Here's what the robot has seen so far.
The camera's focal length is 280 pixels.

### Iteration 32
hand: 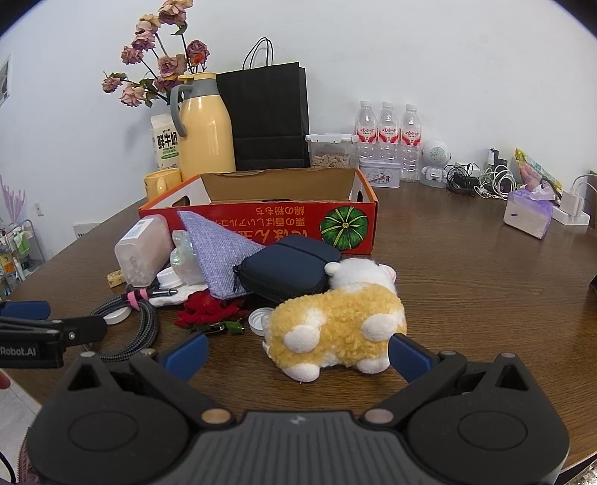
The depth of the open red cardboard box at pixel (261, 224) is thirteen inches.
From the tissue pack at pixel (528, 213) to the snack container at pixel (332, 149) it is nineteen inches.
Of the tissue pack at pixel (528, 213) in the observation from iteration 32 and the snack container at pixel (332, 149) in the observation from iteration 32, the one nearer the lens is the tissue pack.

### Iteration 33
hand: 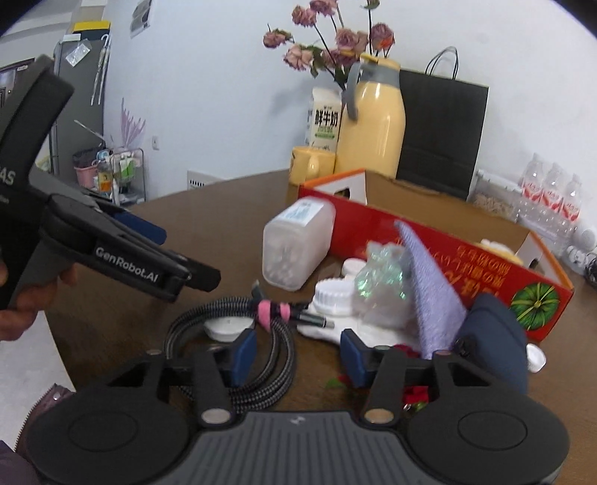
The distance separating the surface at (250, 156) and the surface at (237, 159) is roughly three inches.
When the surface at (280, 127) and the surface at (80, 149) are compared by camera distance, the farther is the surface at (80, 149).

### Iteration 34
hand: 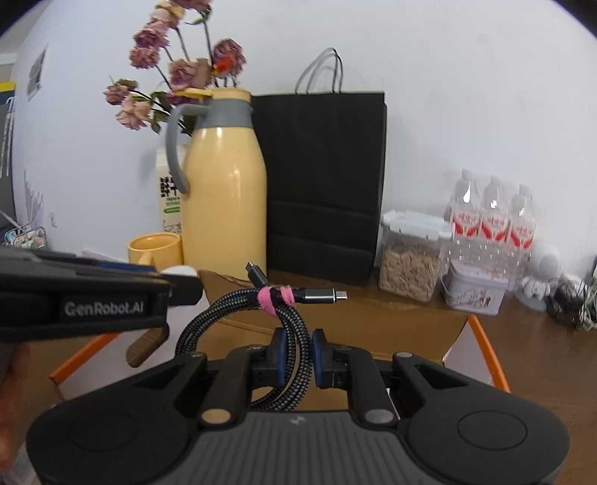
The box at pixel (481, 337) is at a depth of nine inches.

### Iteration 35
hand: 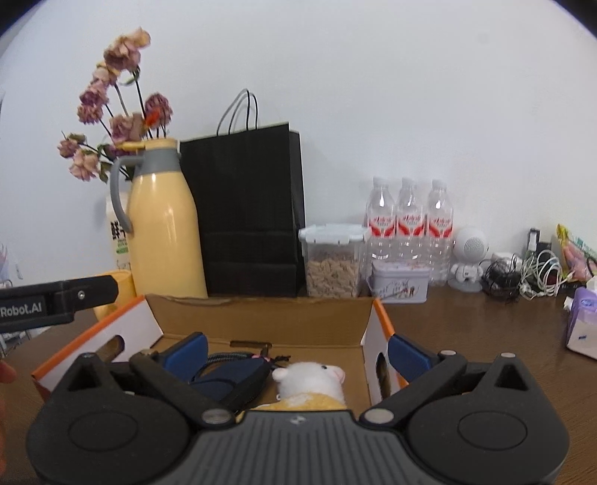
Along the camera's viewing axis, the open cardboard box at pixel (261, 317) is fourteen inches out.
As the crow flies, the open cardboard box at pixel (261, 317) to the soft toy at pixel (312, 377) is six inches.
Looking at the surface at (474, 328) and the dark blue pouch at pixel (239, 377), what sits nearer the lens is the dark blue pouch at pixel (239, 377).
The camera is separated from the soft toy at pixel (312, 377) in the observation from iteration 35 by nine inches.

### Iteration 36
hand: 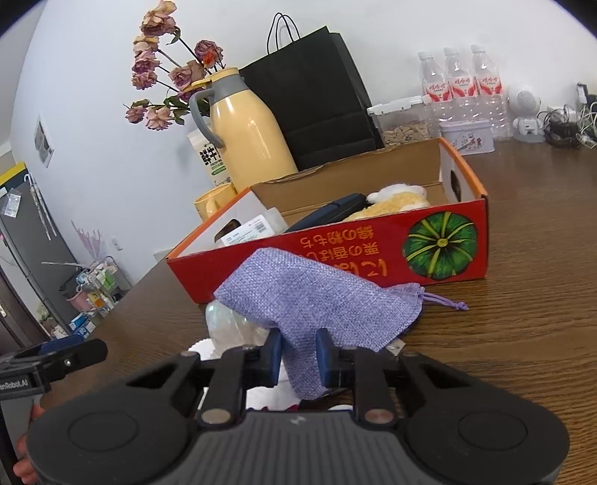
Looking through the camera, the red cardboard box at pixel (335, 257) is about nine inches away.
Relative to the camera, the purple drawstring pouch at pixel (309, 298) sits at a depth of six inches.
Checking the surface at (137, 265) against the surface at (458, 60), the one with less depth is the surface at (458, 60).

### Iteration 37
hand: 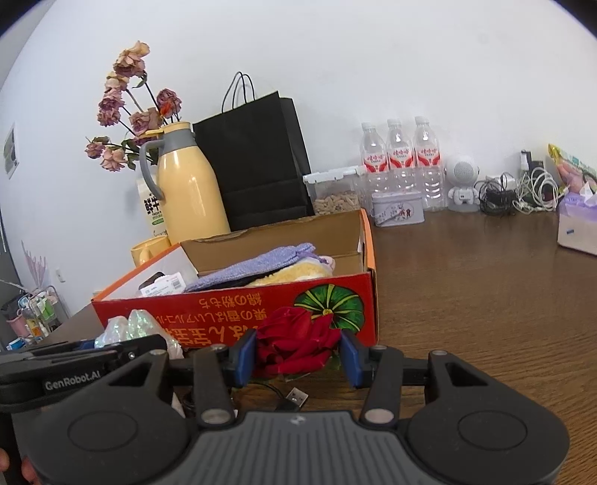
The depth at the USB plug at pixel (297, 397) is seven inches.
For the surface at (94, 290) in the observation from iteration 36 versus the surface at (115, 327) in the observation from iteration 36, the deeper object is the surface at (94, 290) in the observation from iteration 36.
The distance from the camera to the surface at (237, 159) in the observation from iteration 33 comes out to forty-two inches.
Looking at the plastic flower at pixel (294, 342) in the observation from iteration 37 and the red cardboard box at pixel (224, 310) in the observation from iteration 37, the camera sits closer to the plastic flower.
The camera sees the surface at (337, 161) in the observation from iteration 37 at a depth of twenty-six inches.
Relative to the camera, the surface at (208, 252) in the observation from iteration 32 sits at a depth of nine inches.
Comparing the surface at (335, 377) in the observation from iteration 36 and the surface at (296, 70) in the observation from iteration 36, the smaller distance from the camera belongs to the surface at (335, 377) in the observation from iteration 36.
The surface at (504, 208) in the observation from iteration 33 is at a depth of nineteen inches.
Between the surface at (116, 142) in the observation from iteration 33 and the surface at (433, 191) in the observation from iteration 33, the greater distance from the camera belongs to the surface at (116, 142) in the observation from iteration 33.
